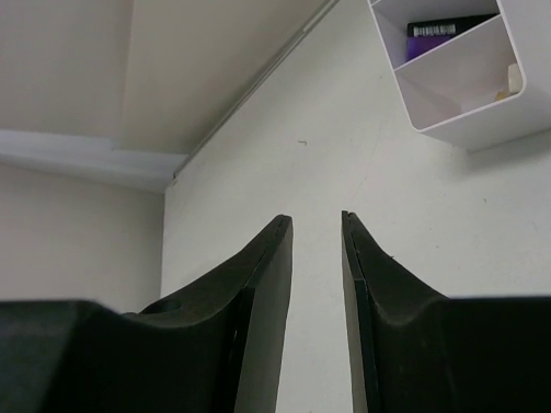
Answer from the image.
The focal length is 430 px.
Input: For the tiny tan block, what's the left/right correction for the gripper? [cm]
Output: 12.3 right
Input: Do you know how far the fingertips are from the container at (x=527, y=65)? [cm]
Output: 19.6
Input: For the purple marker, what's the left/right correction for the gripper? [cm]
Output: 8.4 right
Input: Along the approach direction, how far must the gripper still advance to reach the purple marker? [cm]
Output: 20.1
